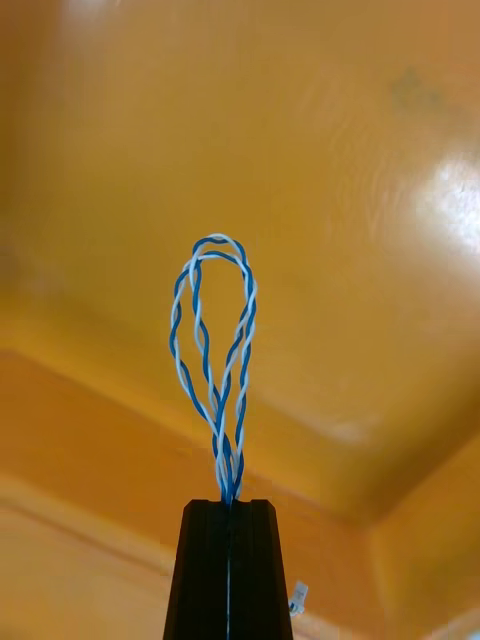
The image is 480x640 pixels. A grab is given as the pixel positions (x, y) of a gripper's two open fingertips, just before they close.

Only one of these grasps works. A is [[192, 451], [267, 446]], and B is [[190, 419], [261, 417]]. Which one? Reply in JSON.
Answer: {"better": "B", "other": "misses"}

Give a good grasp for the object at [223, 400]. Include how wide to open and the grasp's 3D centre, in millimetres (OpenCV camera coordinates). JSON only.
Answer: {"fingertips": [[198, 413], [250, 411]], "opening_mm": 28, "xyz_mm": [-4, 50, 212]}

